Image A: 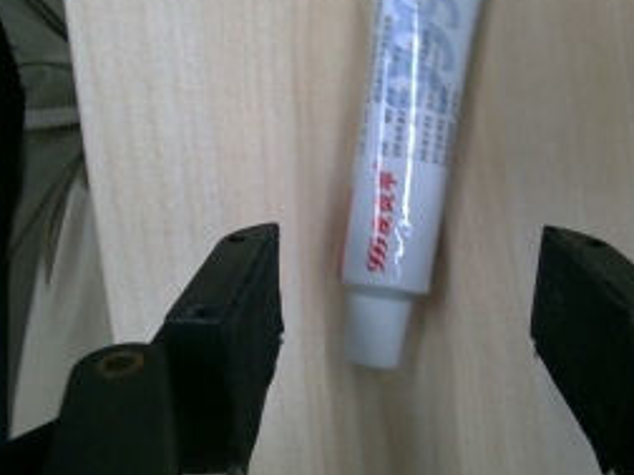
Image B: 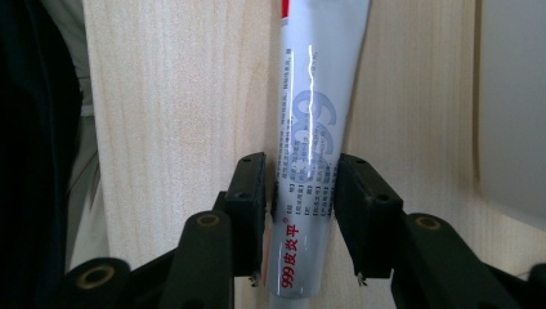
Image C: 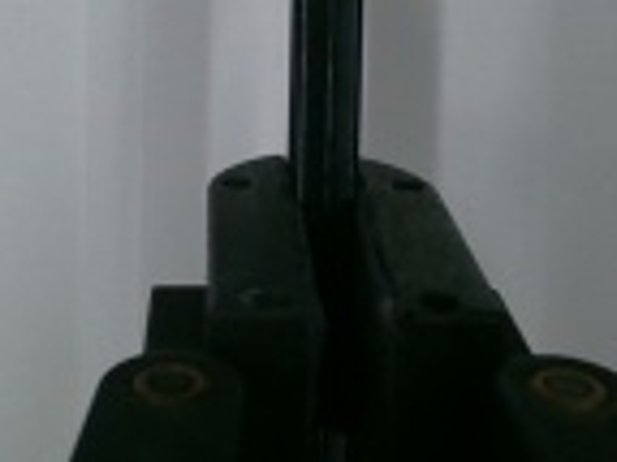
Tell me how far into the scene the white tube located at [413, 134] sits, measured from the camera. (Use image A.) ~120 millimeters.
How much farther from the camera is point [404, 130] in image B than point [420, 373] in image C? 34 millimeters.
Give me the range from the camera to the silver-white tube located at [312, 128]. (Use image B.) ~87 millimeters.
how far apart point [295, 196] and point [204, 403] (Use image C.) ~34 millimeters.
